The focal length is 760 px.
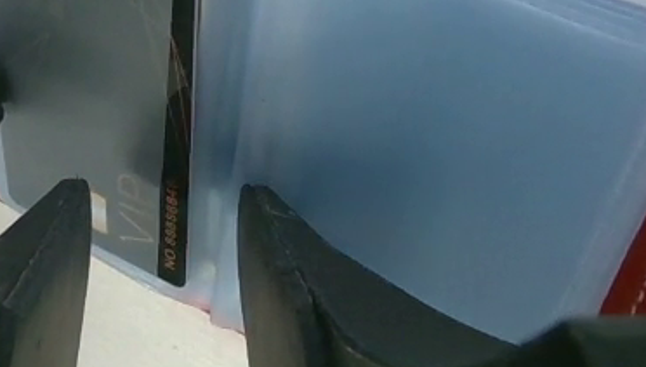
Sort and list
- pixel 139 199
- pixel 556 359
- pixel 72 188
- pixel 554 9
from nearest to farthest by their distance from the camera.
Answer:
pixel 556 359, pixel 554 9, pixel 72 188, pixel 139 199

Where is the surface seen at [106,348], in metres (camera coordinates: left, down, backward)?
(0.062, 0.048, -0.216)

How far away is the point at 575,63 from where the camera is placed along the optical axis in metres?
0.110

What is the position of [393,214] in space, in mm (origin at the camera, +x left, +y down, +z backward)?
(-11, 5, -136)

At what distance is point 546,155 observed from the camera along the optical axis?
0.118 m

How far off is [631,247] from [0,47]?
12.6 centimetres

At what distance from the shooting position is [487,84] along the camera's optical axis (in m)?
0.117

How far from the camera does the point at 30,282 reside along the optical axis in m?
0.088

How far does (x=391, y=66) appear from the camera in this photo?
123mm

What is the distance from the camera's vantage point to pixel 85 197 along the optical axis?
0.427ft

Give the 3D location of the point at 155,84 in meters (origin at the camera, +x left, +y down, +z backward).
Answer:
(0.032, -0.019, -0.142)

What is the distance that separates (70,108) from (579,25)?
100mm

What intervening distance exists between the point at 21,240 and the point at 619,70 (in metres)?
0.084

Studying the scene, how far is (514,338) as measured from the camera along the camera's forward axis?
13.6 cm

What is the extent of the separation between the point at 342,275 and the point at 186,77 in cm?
5.8

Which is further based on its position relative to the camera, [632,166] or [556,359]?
[632,166]

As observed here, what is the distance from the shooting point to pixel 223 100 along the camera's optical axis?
0.462ft

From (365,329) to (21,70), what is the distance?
0.111 m

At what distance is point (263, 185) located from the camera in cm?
14.8

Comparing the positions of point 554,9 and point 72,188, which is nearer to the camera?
point 554,9

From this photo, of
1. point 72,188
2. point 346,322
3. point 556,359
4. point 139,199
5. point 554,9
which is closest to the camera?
point 556,359

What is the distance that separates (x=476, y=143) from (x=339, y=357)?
0.061 meters
